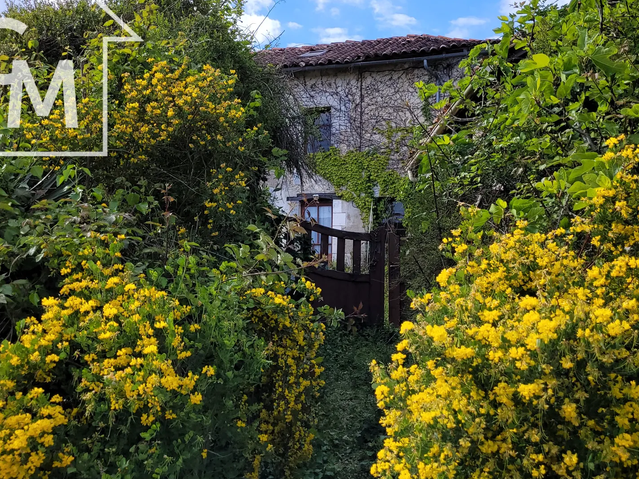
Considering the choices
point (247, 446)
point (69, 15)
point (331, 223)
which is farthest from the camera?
point (331, 223)

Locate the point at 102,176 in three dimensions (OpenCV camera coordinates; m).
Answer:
(-1.72, -0.50, 4.39)

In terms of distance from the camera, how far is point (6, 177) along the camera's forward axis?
313 cm

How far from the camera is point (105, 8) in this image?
5.07 m

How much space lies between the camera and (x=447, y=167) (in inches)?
191

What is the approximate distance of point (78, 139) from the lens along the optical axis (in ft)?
13.8

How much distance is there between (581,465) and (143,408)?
159cm

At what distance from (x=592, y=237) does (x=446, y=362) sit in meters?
0.89

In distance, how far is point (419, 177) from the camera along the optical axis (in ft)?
17.7

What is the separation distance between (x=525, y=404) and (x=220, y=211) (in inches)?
130

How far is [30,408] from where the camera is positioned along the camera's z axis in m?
1.98

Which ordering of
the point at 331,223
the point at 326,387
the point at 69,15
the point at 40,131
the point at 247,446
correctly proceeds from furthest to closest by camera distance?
the point at 331,223
the point at 69,15
the point at 326,387
the point at 40,131
the point at 247,446

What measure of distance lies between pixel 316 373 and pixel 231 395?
1111 mm

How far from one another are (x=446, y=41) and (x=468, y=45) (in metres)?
0.80

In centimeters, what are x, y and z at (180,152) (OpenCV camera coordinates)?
(-117, -73, 460)

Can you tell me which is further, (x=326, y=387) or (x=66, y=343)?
(x=326, y=387)

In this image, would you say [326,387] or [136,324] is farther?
[326,387]

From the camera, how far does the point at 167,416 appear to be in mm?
2073

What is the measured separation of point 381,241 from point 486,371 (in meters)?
6.01

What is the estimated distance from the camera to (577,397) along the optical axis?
1688mm

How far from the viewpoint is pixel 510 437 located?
5.77ft

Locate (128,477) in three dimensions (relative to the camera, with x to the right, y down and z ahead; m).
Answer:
(-0.67, 0.83, 1.91)

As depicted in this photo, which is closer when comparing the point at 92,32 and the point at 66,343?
the point at 66,343
